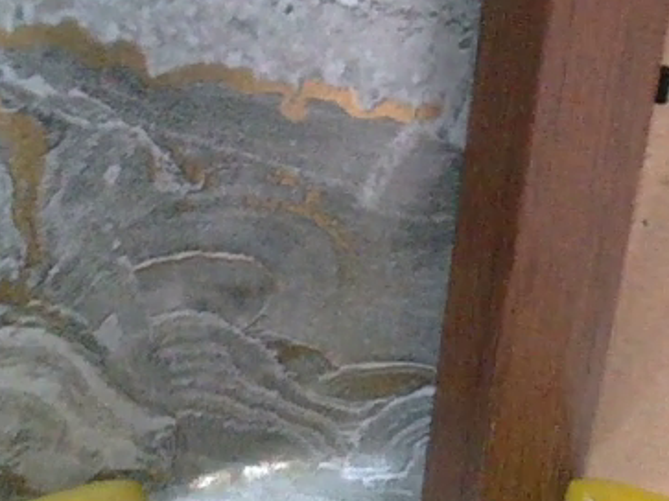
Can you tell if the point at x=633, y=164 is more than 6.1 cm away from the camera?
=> Yes.
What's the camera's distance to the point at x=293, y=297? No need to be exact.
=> 9 cm.
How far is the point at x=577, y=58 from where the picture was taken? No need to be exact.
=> 8 cm.
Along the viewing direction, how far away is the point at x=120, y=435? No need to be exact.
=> 9 cm.
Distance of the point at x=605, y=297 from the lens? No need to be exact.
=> 9 cm.
